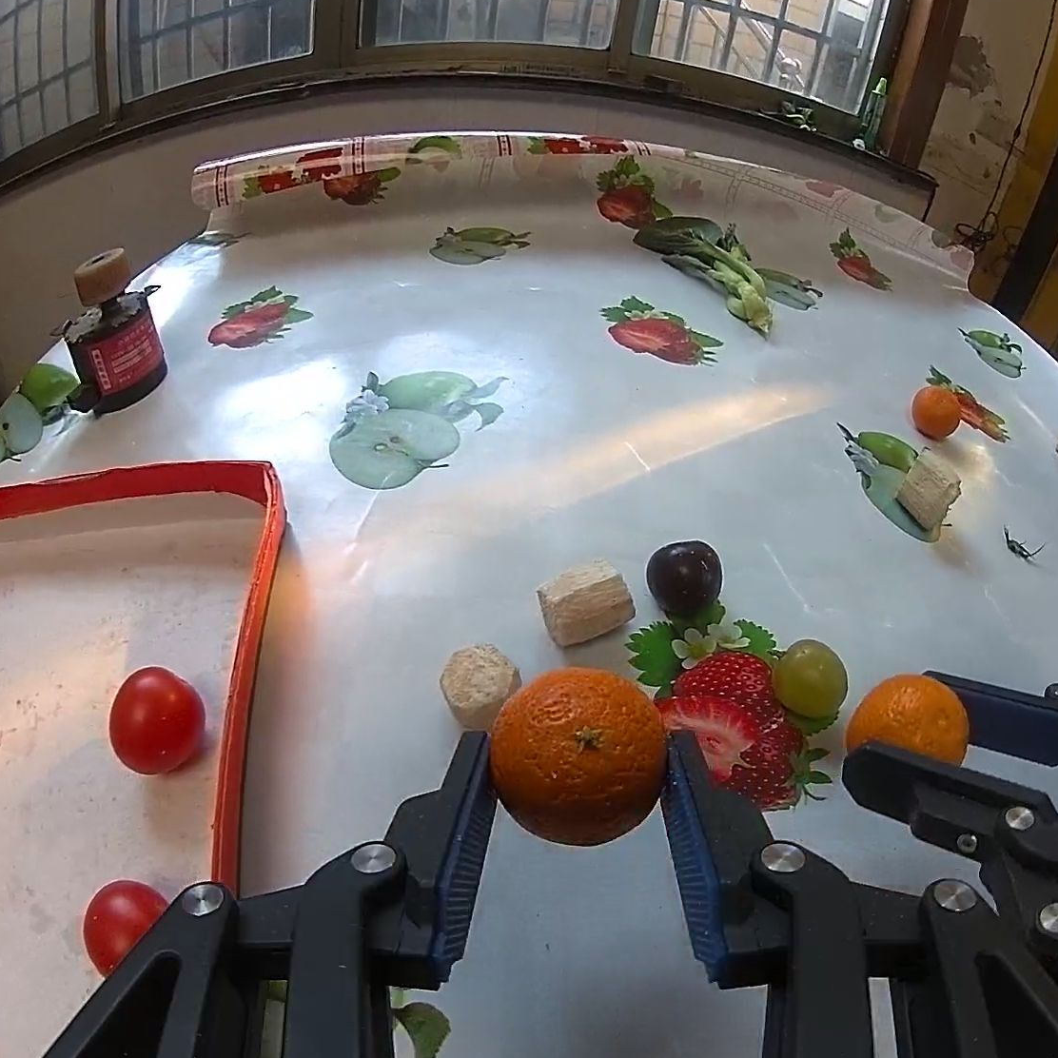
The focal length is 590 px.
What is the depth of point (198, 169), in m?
0.330
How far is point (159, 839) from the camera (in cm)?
13.7
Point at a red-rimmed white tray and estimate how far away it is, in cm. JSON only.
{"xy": [185, 549], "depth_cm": 20.3}
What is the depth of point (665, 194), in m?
0.483
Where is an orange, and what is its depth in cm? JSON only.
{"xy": [581, 742], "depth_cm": 10.4}
